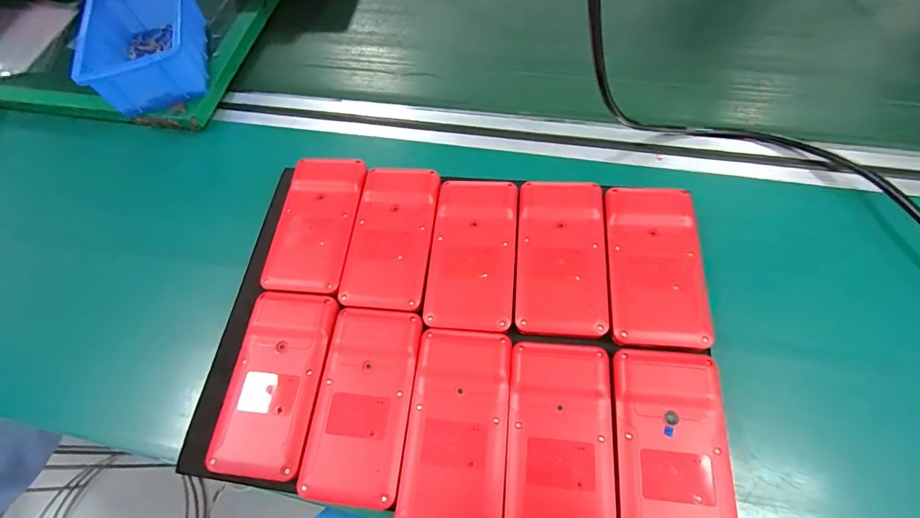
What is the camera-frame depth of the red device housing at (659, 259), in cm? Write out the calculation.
Edges: (654, 188), (663, 348)
Physical span parallel to the image plane ~ 11.1 cm
Span in pixels = sqrt((663 - 654)**2 + (348 - 188)**2) = 160 px
Focal length ~ 420 px
Distance from the camera = focal length * physical span / span in pixels = 420 * 11.1 / 160 = 29.1 cm
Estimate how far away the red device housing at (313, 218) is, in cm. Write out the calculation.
Edges: (330, 159), (296, 291)
Physical span parallel to the image plane ~ 10.9 cm
Span in pixels = sqrt((330 - 296)**2 + (291 - 159)**2) = 136 px
Distance from the camera = focal length * physical span / span in pixels = 420 * 10.9 / 136 = 33.7 cm
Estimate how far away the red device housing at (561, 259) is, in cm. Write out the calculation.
Edges: (562, 182), (561, 336)
Physical span parallel to the image plane ~ 11.0 cm
Span in pixels = sqrt((562 - 561)**2 + (336 - 182)**2) = 154 px
Distance from the camera = focal length * physical span / span in pixels = 420 * 11.0 / 154 = 30.0 cm
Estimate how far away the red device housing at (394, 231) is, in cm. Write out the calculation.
Edges: (401, 168), (377, 308)
Physical span parallel to the image plane ~ 11.0 cm
Span in pixels = sqrt((401 - 377)**2 + (308 - 168)**2) = 142 px
Distance from the camera = focal length * physical span / span in pixels = 420 * 11.0 / 142 = 32.5 cm
